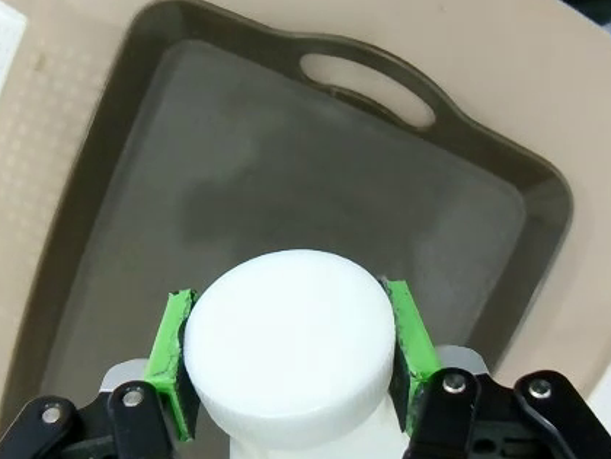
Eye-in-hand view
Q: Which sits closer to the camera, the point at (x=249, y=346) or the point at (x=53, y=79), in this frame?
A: point at (x=249, y=346)
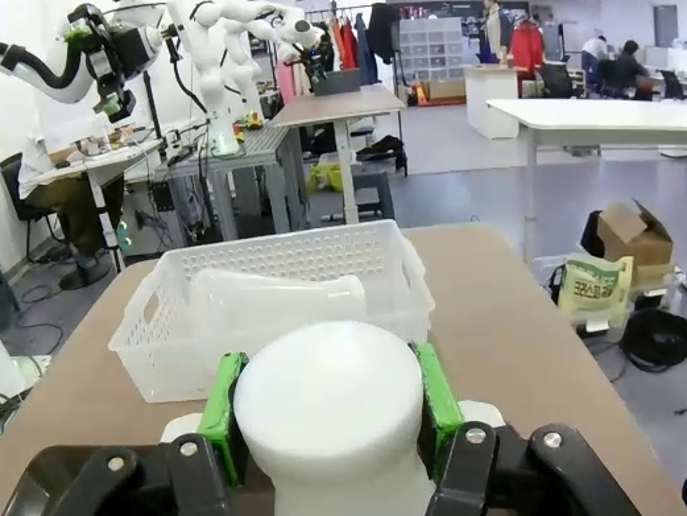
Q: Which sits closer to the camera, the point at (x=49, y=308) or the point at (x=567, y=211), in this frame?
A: point at (x=49, y=308)
